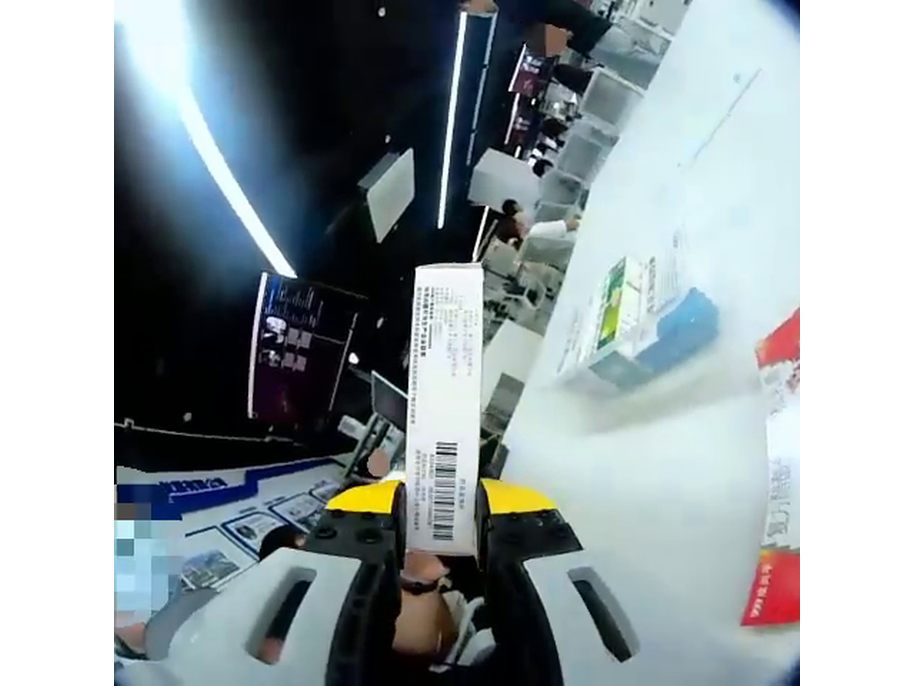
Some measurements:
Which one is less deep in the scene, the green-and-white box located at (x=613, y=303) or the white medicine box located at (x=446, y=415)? the white medicine box
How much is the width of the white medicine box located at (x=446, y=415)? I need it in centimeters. about 2.8 centimeters
